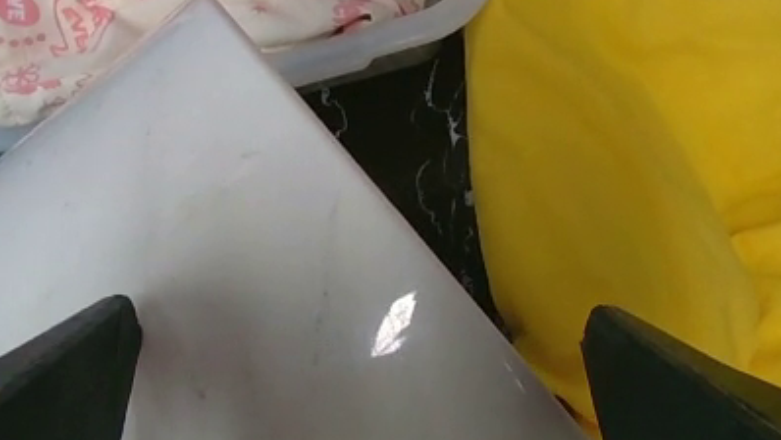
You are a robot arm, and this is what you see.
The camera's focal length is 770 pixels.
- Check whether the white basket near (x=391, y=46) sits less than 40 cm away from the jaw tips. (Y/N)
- Y
